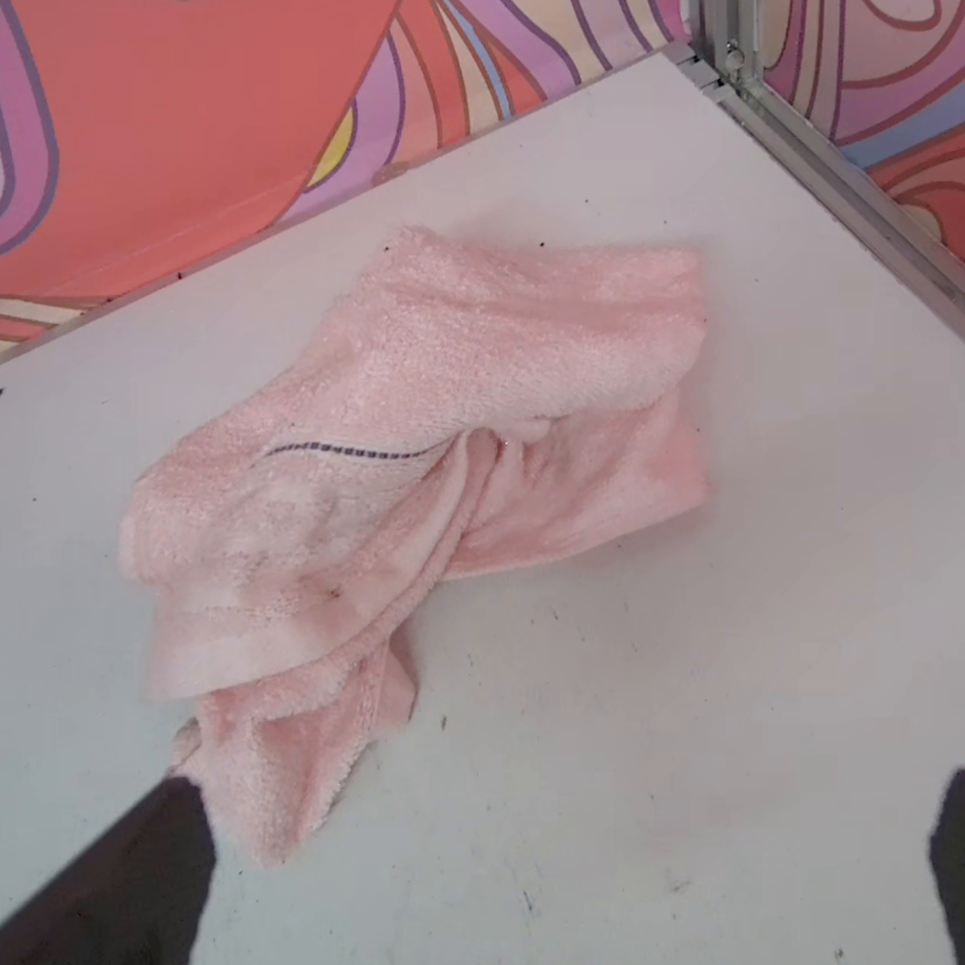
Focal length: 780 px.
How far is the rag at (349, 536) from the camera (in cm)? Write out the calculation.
Real size ≈ 24.4 cm
Endpoints: (162, 696), (688, 251)
Size in the image = sqrt((688 - 162)^2 + (696 - 251)^2) = 689 px
Distance from the camera = focal length * real size / size in the image = 780 * 24.4 / 689 = 27.6 cm
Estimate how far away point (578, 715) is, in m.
0.27
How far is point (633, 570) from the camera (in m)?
0.30
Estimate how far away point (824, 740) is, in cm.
25.1
